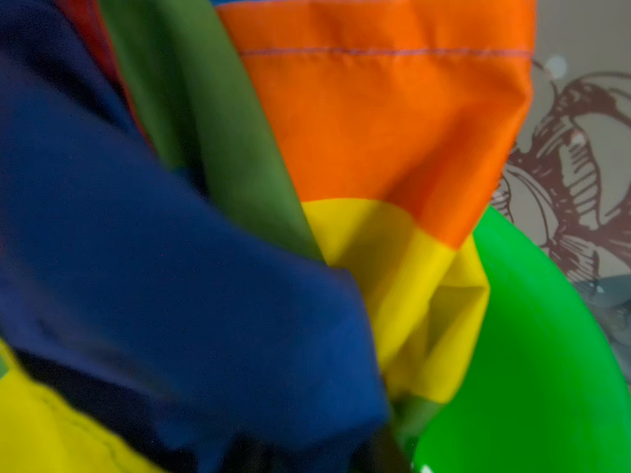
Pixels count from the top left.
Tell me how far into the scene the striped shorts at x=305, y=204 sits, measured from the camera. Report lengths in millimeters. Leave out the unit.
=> 80
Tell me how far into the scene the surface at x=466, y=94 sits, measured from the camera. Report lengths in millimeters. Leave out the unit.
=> 67
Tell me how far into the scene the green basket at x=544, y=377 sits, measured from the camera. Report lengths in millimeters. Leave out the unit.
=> 86
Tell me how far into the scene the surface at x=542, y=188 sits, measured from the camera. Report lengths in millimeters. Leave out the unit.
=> 160
